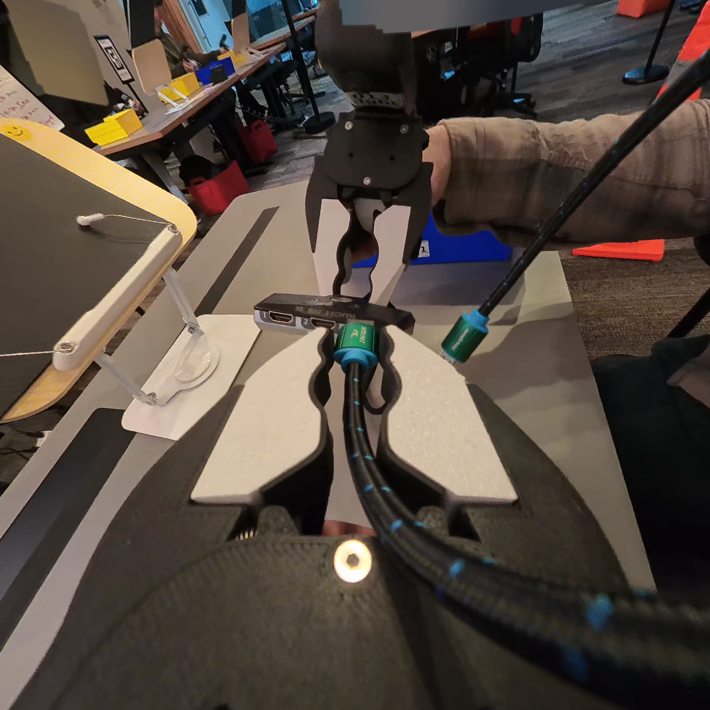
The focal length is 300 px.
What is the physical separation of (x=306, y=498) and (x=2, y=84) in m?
1.98

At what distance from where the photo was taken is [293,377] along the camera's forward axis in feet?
0.31

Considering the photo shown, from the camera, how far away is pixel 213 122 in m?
2.67

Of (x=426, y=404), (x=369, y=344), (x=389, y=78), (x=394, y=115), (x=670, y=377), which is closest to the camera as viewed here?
(x=426, y=404)

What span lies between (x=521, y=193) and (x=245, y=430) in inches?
12.02

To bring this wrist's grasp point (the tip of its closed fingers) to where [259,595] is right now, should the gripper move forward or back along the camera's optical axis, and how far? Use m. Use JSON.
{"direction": "back", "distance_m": 0.098}

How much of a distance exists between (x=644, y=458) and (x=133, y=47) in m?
2.99

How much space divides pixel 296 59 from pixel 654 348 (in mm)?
4989

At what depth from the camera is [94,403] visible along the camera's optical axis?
0.50 m

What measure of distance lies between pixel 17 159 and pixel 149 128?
7.366 ft

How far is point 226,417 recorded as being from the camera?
81 millimetres

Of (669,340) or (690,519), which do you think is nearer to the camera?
(690,519)

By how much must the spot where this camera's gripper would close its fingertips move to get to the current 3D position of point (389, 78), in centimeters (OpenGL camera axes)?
(1.8, 13.0, -0.9)

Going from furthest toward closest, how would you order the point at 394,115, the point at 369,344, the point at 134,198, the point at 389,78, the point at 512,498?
1. the point at 134,198
2. the point at 394,115
3. the point at 389,78
4. the point at 369,344
5. the point at 512,498

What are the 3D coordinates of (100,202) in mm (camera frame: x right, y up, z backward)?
(-312, 186, -364)

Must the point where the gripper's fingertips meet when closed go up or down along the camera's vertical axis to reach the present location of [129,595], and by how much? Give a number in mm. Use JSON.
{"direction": "down", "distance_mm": 49}

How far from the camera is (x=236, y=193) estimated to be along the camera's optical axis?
2.67 metres

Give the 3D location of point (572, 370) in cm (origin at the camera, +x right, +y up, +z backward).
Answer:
(23.0, -1.7, -31.6)

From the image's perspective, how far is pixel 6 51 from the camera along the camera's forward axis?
4.39 metres

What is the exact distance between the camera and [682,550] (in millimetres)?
270

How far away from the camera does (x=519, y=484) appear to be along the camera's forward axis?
6.5cm

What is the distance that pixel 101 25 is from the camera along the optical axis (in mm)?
4715

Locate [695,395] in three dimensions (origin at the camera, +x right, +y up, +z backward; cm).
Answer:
(33.4, -4.0, -29.2)

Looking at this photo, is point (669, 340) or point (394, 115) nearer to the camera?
point (394, 115)

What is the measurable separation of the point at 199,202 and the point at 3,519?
2838 millimetres

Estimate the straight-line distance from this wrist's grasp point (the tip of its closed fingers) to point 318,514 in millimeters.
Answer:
232

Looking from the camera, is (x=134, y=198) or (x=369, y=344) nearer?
(x=369, y=344)
